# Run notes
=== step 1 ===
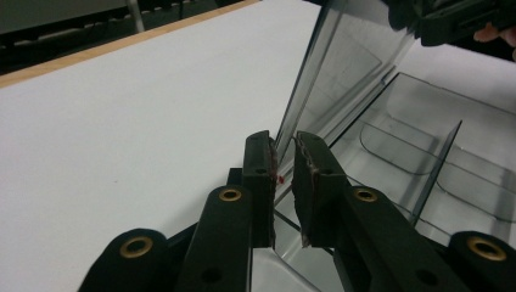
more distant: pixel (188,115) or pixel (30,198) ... pixel (188,115)
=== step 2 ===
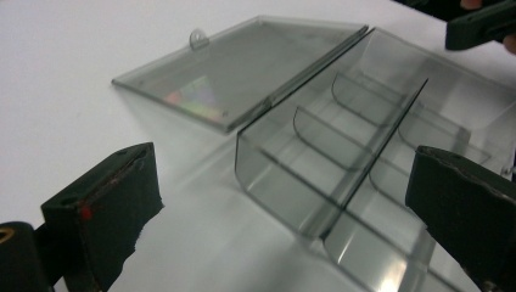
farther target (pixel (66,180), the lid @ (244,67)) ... lid @ (244,67)
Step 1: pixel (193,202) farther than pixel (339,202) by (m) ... 0.110
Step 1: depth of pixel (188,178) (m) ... 0.198
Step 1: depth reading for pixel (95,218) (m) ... 0.172
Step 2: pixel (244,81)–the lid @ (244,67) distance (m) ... 0.020
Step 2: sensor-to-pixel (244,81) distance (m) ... 0.232
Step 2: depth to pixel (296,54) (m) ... 0.271
